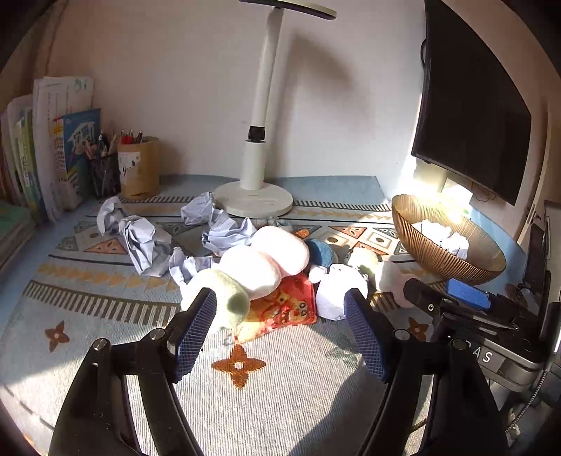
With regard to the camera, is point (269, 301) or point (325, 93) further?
point (325, 93)

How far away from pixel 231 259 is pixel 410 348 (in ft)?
0.44

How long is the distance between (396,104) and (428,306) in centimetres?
54.7

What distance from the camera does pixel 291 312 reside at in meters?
0.18

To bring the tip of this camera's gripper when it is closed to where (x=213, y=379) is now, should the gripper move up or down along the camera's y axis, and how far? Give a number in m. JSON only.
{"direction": "down", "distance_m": 0.081}

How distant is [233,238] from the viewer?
0.25 meters

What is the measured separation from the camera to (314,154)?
49.4cm

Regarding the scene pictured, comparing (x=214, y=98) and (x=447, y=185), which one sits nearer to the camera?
(x=214, y=98)

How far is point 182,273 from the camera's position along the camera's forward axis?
0.19m

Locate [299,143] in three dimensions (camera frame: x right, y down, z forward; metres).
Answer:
(0.050, -0.212, 0.474)

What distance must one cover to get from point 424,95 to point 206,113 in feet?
1.68

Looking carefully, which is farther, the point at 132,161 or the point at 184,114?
the point at 184,114

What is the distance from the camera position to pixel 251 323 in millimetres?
167

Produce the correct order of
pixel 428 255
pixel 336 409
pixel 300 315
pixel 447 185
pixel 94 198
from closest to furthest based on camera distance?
1. pixel 336 409
2. pixel 300 315
3. pixel 428 255
4. pixel 94 198
5. pixel 447 185

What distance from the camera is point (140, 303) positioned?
0.18m

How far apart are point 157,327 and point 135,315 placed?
0.03 metres

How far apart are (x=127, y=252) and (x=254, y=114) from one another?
0.32m

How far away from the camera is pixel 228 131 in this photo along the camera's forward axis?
1.428 ft

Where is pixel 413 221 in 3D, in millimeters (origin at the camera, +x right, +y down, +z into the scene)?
(299, -28, 409)

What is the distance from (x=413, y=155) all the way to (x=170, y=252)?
21.01 inches

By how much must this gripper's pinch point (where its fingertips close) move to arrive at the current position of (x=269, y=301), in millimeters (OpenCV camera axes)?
(-7, 22, 45)

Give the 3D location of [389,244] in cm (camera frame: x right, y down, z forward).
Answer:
(20.4, 1.9, 35.7)

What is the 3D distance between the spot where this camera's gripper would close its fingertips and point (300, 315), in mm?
69

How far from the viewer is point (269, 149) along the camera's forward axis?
47.3 centimetres

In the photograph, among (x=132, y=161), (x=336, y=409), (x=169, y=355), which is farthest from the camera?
(x=132, y=161)

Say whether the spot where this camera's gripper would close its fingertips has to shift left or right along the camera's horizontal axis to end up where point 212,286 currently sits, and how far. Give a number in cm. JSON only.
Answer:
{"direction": "left", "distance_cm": 4.5}

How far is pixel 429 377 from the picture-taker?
0.462ft
